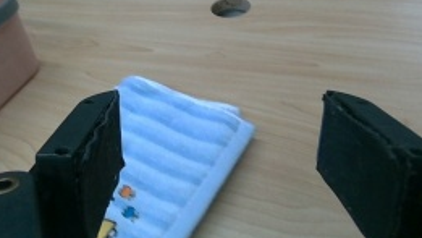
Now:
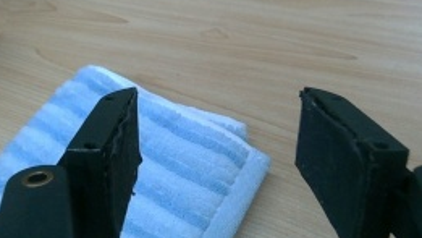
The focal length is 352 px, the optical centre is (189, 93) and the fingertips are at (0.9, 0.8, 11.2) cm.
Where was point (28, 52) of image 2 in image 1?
[81, 74]
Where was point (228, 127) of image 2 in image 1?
[227, 108]
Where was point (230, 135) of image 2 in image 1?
[228, 113]
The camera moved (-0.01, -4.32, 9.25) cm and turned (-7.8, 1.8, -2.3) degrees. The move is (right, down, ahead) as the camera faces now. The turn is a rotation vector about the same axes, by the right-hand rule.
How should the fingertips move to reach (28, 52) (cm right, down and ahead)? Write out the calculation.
In image 1: (81, 74)
Lens distortion: small
Without the rotation = (81, 74) rotated by (7.8, -1.8, 2.3) degrees = (69, 20)
Disparity in x = 69 - 28 = 41 px
Pixels from centre = 69 - 189 = -120 px
Depth = (focal length * move right - pixels from centre * move ahead) / disparity = (352 * (-0.01) - (-120) * 9.25) / 41 = (-3.52 - (-1110)) / 41 = 1106.48 / 41 = 27.0 cm
Right of the camera = (x - centre x) * depth / focal length = (28 - 189) * 27.0 / 352 = -12.3 cm
Down from the camera = (y - centre y) * depth / focal length = (52 - 93) * 27.0 / 352 = -3.1 cm
From the fingertips = (right, down, depth) - fingertips = (-12.3, -3.1, 27.0) - (0.9, 0.8, 11.2) = (-13.2, -3.9, 15.8) cm
Would closing now pinch that exact spot? no
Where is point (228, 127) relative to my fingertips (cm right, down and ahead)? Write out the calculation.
In image 1: (227, 108)
Lens distortion: small
Without the rotation = (227, 108) rotated by (7.8, -1.8, 2.3) degrees = (216, 61)
Disparity in y = 61 - 127 = -66 px
Pixels from centre = 61 - 93 = -32 px
Depth = (focal length * move down - pixels from centre * move ahead) / disparity = (352 * (-4.32) - (-32) * 9.25) / (-66) = (-1520.64 - (-296)) / (-66) = -1224.64 / (-66) = 18.6 cm
Right of the camera = (x - centre x) * depth / focal length = (228 - 189) * 18.6 / 352 = 2.1 cm
Down from the camera = (y - centre y) * depth / focal length = (127 - 93) * 18.6 / 352 = 1.8 cm
From the fingertips = (right, down, depth) - fingertips = (2.1, 1.8, 18.6) - (0.9, 0.8, 11.2) = (1.2, 1.0, 7.4) cm
Would closing now pinch that exact spot? no
